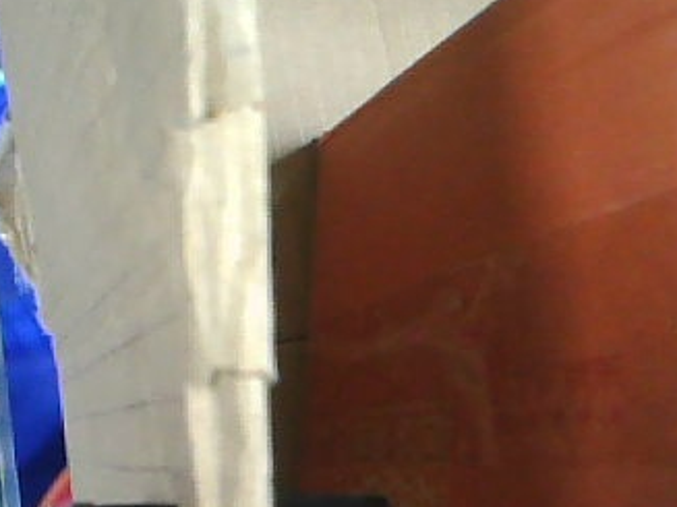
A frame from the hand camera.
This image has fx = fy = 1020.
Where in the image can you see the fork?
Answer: Not in the image
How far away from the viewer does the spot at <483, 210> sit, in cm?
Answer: Approx. 19.9cm
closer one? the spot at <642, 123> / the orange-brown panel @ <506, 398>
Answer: The spot at <642, 123>
